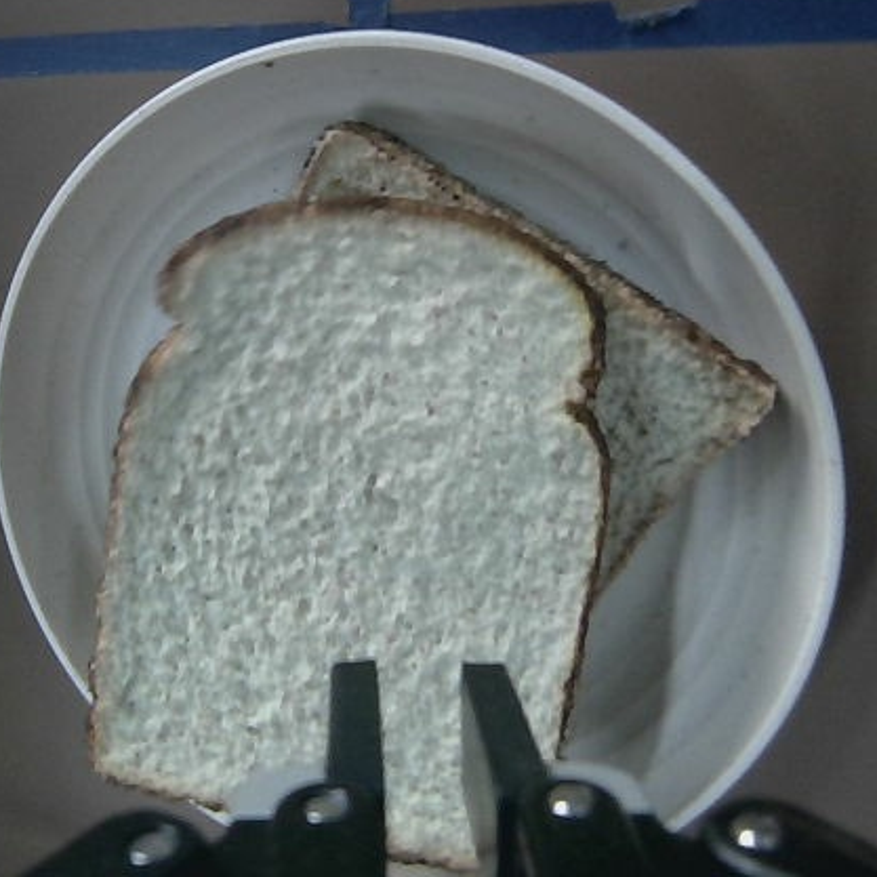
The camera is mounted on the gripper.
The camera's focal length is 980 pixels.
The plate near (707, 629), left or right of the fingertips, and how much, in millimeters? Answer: Right 66 millimeters.
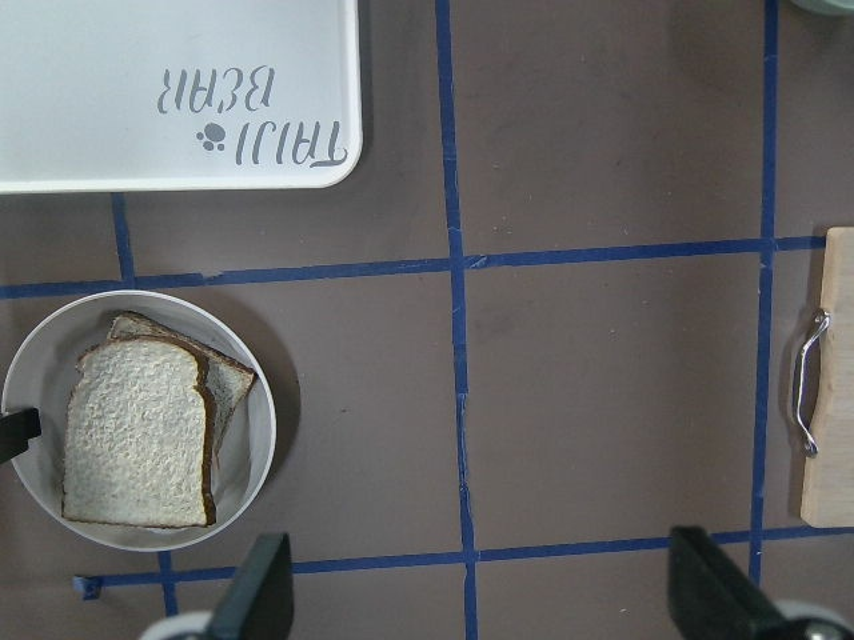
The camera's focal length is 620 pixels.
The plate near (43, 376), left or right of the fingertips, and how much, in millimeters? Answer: Left 300 millimeters.
